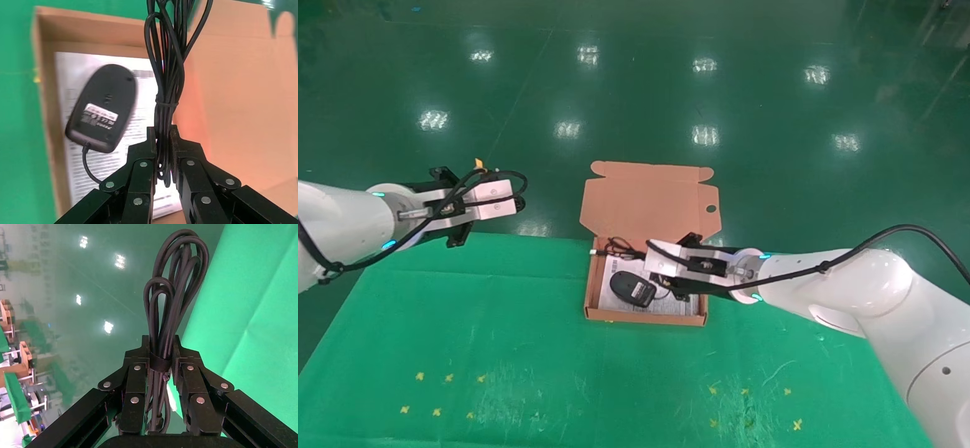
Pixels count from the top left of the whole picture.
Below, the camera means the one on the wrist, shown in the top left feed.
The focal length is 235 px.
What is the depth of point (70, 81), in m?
0.267
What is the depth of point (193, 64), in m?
0.305
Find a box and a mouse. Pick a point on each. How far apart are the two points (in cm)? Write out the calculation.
Box: at (43, 108), depth ~ 23.5 cm
Mouse: at (103, 108), depth ~ 25.8 cm
Offset across the image ~ 5.7 cm
Depth offset = 25.8 - 23.5 = 2.3 cm
Straight-line distance = sqrt(offset across the image**2 + depth offset**2) = sqrt(5.7**2 + 2.3**2) = 6.1 cm
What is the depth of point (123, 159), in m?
0.290
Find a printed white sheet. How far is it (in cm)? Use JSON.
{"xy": [64, 80], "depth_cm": 26.3}
